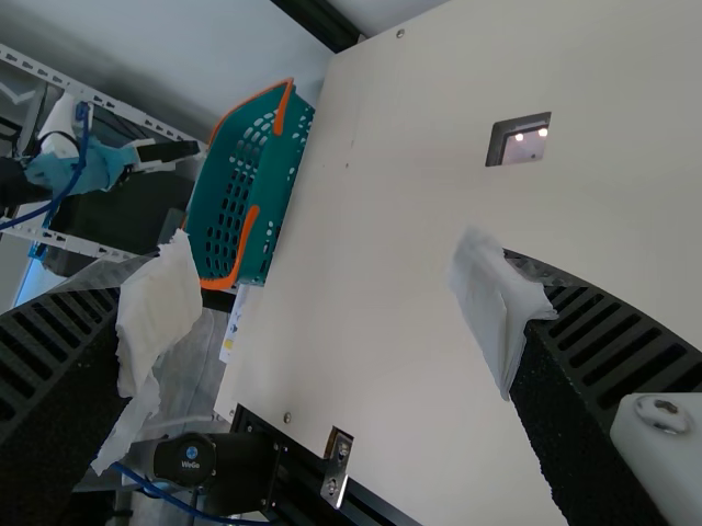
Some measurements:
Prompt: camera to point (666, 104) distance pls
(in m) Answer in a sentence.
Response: I'd estimate 0.337 meters.

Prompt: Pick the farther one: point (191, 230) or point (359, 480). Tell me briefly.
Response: Looks like point (191, 230).

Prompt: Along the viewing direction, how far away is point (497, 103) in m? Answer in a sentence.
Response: Its depth is about 0.458 meters.

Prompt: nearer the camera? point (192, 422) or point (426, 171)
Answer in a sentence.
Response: Pretty sure it's point (426, 171).

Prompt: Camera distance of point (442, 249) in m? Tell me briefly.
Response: Approximately 0.459 meters.

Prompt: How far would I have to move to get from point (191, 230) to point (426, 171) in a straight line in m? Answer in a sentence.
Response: They're about 0.535 meters apart.

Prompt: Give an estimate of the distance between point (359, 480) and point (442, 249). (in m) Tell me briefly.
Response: Somewhere around 0.261 meters.

